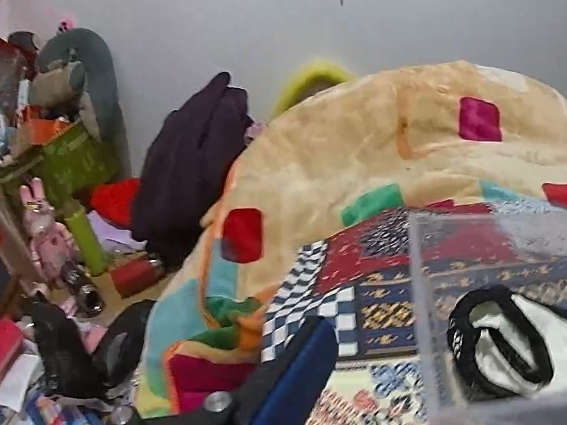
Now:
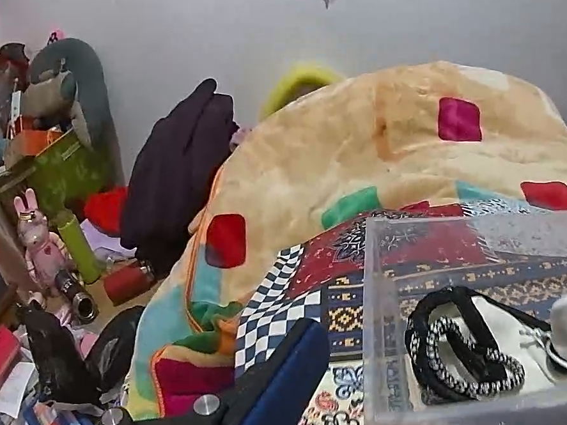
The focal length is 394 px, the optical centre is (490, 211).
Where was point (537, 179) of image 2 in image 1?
[557, 180]
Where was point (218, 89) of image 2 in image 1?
[233, 83]
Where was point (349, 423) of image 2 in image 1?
[390, 422]
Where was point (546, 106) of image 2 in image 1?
[564, 109]
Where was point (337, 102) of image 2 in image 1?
[355, 99]
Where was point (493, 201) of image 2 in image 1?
[518, 201]
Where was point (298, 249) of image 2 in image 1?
[321, 245]
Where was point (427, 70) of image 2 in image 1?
[447, 69]
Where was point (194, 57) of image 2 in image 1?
[206, 51]
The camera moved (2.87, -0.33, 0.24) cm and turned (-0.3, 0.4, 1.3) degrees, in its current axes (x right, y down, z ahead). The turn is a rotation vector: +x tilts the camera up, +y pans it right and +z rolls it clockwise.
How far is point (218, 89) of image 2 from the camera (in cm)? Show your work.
In image 1: (233, 83)
Lens distortion: too large to triangulate
Depth by eye ≈ 118.9 cm
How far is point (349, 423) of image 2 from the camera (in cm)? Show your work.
In image 1: (390, 422)
Lens distortion: too large to triangulate
Depth by eye ≈ 21.1 cm
